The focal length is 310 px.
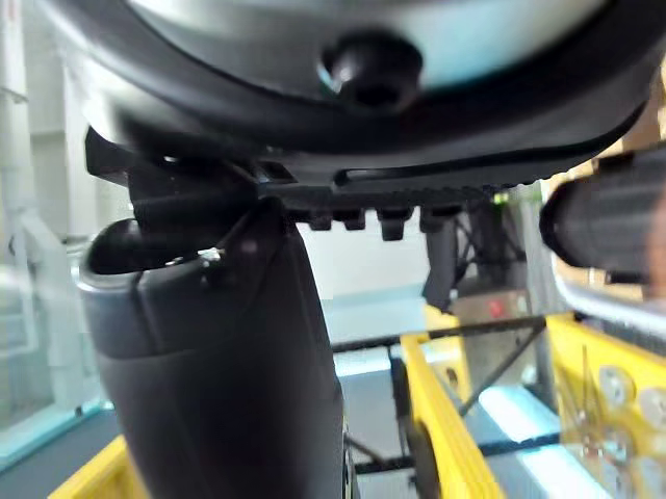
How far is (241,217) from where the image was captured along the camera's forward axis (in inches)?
2.60

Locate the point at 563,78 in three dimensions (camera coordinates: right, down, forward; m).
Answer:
(0.036, -0.029, 0.051)

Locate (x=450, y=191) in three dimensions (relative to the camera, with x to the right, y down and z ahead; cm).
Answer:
(2.7, -1.5, 7.8)

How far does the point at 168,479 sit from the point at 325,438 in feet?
0.110

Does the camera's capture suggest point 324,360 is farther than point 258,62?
Yes

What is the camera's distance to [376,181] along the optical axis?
71mm

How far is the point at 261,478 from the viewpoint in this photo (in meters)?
0.066

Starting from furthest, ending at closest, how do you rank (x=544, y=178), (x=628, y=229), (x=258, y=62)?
(x=628, y=229)
(x=544, y=178)
(x=258, y=62)

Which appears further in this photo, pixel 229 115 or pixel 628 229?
pixel 628 229

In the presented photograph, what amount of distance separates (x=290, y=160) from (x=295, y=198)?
2.0cm

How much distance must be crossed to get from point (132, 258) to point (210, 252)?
0.96 inches

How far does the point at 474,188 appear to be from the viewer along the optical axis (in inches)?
3.02

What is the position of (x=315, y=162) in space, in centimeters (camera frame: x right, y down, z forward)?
(-0.5, -1.8, 6.2)

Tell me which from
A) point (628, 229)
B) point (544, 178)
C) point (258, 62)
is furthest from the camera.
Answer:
point (628, 229)

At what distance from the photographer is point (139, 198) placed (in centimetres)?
6.5

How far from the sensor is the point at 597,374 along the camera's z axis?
0.788 m

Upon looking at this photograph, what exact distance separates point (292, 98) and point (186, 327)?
0.148 ft

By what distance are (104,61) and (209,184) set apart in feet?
0.081

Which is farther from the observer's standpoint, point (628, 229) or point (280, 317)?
point (628, 229)

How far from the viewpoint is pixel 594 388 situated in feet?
2.611

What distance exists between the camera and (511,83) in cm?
5.3

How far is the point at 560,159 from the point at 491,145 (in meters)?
0.018

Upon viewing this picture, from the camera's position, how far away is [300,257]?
7.3cm
